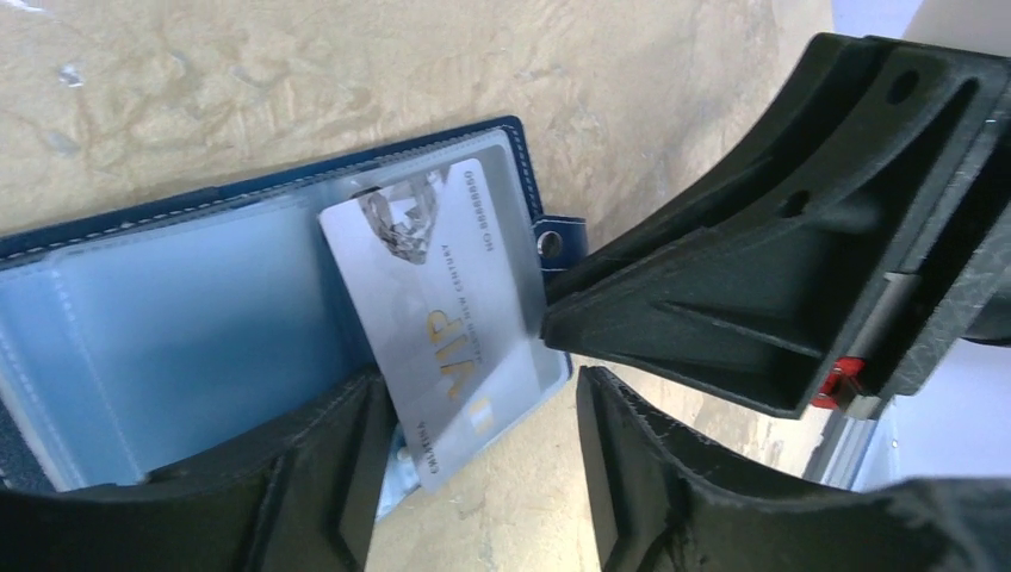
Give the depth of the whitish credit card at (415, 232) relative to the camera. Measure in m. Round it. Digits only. 0.15
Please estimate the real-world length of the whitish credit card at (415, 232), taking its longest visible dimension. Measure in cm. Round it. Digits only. 9
